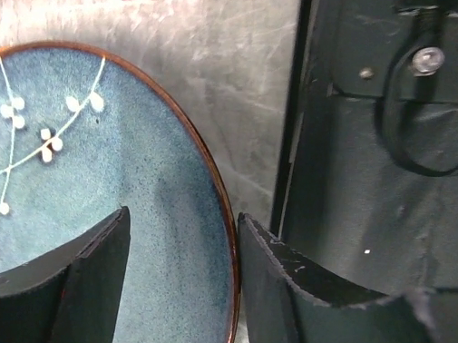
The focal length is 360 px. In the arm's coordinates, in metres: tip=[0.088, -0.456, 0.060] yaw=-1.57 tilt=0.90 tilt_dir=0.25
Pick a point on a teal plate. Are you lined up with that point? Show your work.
Teal plate: pixel (50, 134)
Going straight down, the gripper lands at: (204, 211)
Gap right in the picture ≈ -0.093 m
Gap up in the picture ≈ 0.040 m
Picture right, in the arm's axes = (cos(yaw), sin(yaw)) = (cos(-1.57), sin(-1.57)) = (0.001, -1.000)
Picture up, in the arm's axes = (-sin(yaw), cos(yaw)) = (1.000, 0.001)
Move = gap right · picture right + gap up · picture up = -0.093 · (0.001, -1.000) + 0.040 · (1.000, 0.001) = (0.040, 0.093) m
Goal = tip + move = (0.088, -0.456) + (0.040, 0.093) = (0.128, -0.363) m
Distance to move = √(0.040² + 0.093²) = 0.101 m
Lined up (within 0.02 m)? 0.101 ≥ 0.02, so no
